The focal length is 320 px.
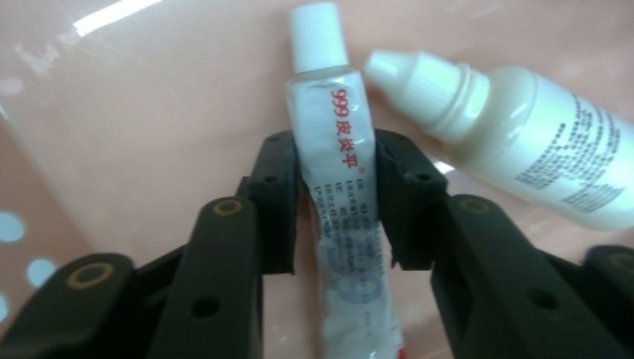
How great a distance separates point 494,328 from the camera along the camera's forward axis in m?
0.05

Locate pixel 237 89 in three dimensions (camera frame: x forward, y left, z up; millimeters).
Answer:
(99, 24, 28)

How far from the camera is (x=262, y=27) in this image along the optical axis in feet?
0.31

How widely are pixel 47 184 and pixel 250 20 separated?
3.18 inches

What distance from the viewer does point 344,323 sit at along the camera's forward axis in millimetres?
103

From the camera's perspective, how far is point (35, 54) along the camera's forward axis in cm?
9.3

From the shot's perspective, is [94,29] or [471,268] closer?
[471,268]

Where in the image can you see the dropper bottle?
(522, 141)

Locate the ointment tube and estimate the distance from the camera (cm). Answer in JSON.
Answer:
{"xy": [337, 186], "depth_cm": 9.2}

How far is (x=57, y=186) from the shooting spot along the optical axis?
10.1 centimetres

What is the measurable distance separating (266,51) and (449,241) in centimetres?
7.3

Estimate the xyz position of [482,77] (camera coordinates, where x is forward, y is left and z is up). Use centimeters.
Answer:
(9.2, -4.7, 2.9)

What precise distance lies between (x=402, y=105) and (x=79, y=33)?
9.5 cm

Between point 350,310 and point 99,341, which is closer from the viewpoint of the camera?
point 99,341

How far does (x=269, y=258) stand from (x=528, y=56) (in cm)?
10.0

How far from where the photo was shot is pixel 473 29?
99 millimetres

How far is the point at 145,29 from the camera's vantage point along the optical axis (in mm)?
94

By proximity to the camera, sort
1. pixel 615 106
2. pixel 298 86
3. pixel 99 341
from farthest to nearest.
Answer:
pixel 615 106
pixel 298 86
pixel 99 341

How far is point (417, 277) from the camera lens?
0.12 metres
